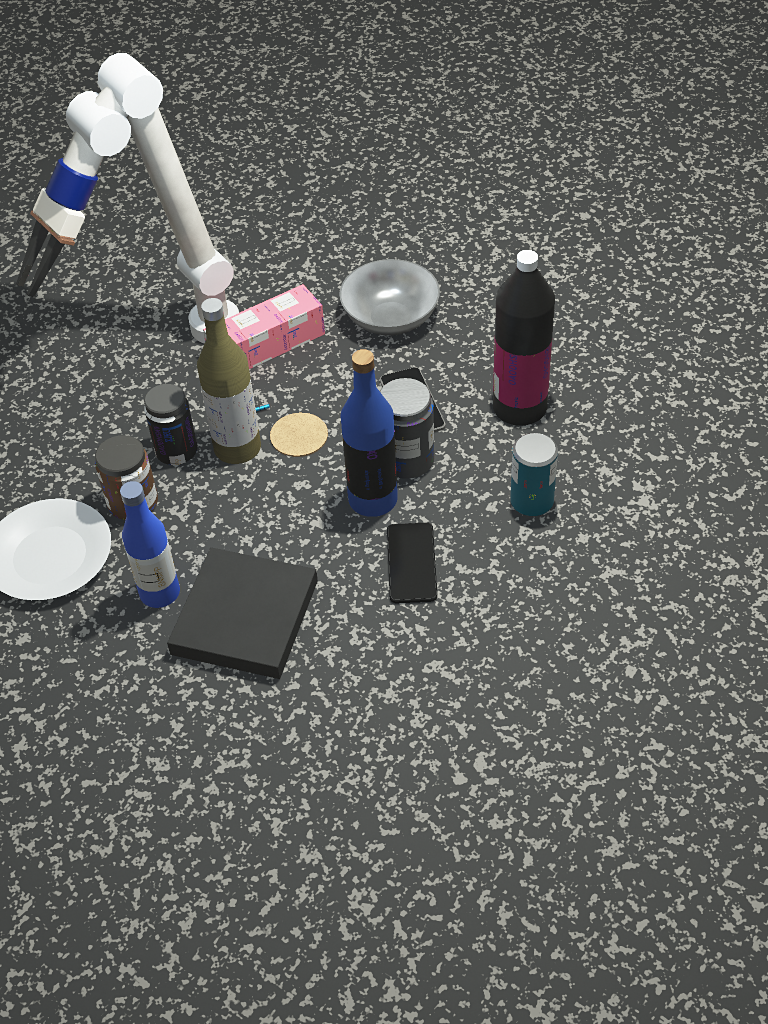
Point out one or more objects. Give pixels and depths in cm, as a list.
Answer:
- plate (51, 548): 211.7 cm
- bowl (389, 296): 243.8 cm

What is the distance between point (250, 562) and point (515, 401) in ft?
1.623

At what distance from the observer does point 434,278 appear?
7.831 ft

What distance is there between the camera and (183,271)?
7.558ft

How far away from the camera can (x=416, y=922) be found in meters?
1.727

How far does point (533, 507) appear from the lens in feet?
6.896

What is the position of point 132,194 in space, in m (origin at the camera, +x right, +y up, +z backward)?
(-0.476, 0.600, -2.656)

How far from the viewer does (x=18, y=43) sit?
2.999m

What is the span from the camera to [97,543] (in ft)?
6.918

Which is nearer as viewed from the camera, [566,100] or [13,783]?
[13,783]

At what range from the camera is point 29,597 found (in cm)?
204.0

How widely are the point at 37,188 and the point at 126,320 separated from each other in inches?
17.02

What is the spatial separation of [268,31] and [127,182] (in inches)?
21.93

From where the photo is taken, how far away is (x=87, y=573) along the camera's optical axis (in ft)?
6.792

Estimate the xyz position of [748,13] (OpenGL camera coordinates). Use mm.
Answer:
(768, 1050, -2960)

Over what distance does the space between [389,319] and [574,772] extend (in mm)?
905

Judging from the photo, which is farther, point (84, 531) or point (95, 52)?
point (95, 52)

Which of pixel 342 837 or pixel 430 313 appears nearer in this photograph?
pixel 342 837
